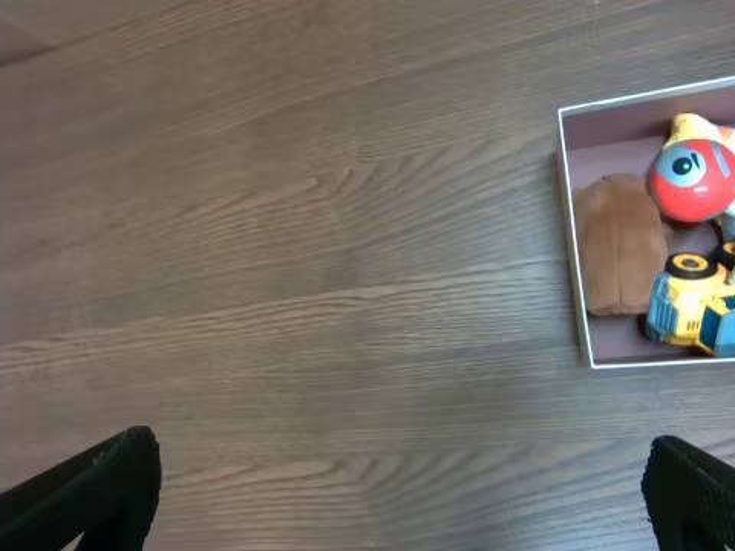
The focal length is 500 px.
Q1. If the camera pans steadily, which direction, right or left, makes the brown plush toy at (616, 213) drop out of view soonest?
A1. left

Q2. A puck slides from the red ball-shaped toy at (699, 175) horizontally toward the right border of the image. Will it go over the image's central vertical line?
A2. no

